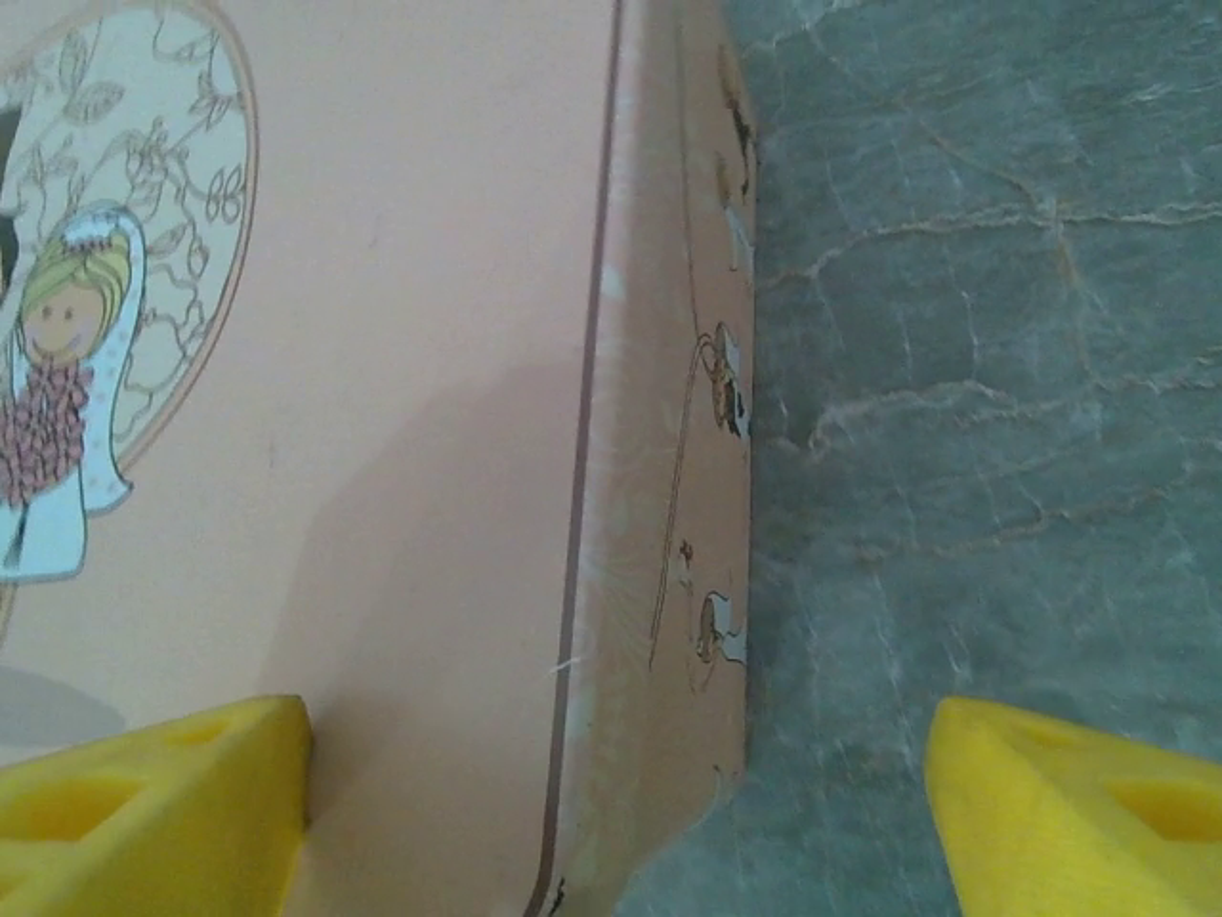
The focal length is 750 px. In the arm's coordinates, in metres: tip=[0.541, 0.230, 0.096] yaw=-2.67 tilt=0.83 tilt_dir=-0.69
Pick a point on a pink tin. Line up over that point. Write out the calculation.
Pink tin: pixel (382, 480)
Where the gripper would land: (621, 733)
Gap right in the image ≈ -0.028 m
Gap up in the image ≈ 0.032 m
Image right, in the arm's axes = (cos(yaw), sin(yaw)) = (cos(-2.67), sin(-2.67)) = (-0.891, -0.454)
Image up, in the arm's axes = (-sin(yaw), cos(yaw)) = (0.454, -0.891)
Move = gap right × image right + gap up × image up = -0.028 × (-0.891, -0.454) + 0.032 × (0.454, -0.891) = (0.039, -0.016) m
New position = tip + move = (0.541, 0.230) + (0.039, -0.016) = (0.580, 0.214) m
Distance to move = √(0.039² + (-0.016)²) = 0.042 m
Lined up already (within 0.02 m)? 0.042 ≥ 0.02, so no
